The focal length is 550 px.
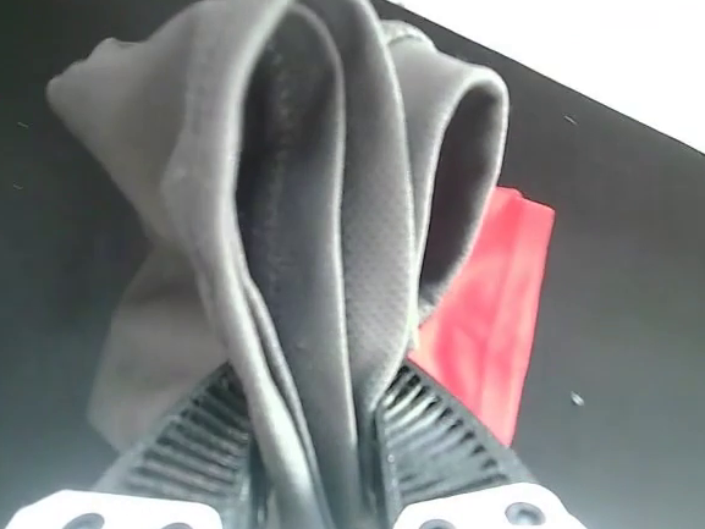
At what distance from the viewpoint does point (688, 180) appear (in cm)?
48.9

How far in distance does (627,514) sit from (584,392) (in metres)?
0.09

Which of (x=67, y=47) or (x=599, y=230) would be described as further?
(x=599, y=230)

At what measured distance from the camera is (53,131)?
0.967ft

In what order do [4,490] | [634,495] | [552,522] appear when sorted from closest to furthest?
1. [552,522]
2. [4,490]
3. [634,495]

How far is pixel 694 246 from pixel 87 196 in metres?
0.47

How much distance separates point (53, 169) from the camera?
292 millimetres

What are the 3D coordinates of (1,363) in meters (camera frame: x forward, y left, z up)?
(0.267, 0.170, -0.048)

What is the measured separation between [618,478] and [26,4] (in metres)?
0.48

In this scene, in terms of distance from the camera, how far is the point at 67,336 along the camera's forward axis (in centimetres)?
28.1

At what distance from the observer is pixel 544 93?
436mm

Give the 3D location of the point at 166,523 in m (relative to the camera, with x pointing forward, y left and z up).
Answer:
(0.087, 0.029, -0.040)

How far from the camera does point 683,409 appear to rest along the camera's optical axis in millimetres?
442

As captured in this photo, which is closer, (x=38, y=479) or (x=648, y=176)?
(x=38, y=479)

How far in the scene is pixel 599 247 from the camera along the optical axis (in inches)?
17.11

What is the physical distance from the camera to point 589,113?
45.2 centimetres

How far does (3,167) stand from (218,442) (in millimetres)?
244
